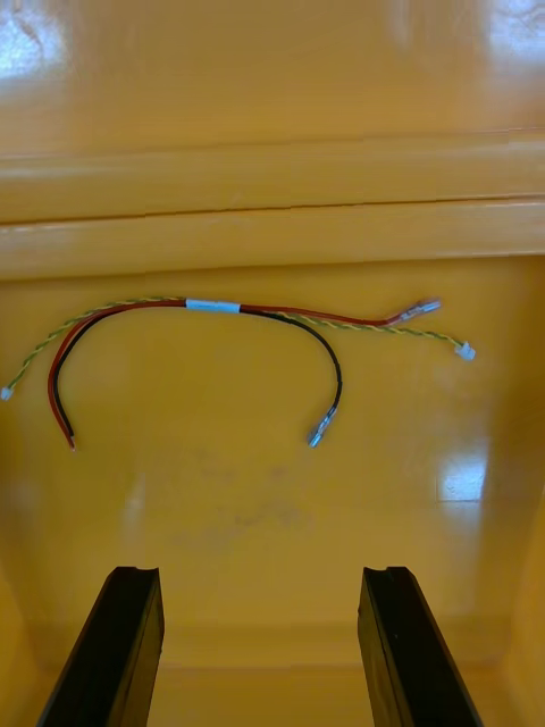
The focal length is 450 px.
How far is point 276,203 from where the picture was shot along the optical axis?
0.117m

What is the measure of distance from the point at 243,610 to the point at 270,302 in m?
0.190

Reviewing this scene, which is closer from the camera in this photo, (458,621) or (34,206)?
(34,206)

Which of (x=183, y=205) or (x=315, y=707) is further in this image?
(x=315, y=707)

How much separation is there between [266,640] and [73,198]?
27.4 centimetres

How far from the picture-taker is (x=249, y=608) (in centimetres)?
26.6

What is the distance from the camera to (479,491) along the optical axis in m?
0.234

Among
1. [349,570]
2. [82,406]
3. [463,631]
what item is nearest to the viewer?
[82,406]

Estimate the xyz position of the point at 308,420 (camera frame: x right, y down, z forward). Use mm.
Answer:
(22, 28, 217)

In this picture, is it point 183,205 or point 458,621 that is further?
point 458,621

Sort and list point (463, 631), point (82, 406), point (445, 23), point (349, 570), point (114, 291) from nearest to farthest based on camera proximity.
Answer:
point (445, 23), point (114, 291), point (82, 406), point (349, 570), point (463, 631)

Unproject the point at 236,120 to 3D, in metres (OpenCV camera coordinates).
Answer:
(-0.010, -0.091, 0.167)

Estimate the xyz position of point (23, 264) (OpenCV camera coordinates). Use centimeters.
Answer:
(-6.6, -2.7, 12.3)

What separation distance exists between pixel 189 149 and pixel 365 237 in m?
0.089

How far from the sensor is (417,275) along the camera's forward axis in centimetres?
19.0

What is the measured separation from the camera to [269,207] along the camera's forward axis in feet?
0.389

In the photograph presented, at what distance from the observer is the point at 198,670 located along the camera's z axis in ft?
0.945

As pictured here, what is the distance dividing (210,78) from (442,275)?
11.9 cm

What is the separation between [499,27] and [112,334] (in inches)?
7.42

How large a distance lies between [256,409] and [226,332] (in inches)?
1.61

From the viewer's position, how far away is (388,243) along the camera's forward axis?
121 mm

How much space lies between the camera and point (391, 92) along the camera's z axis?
0.535 feet

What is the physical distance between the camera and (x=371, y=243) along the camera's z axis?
0.396 ft
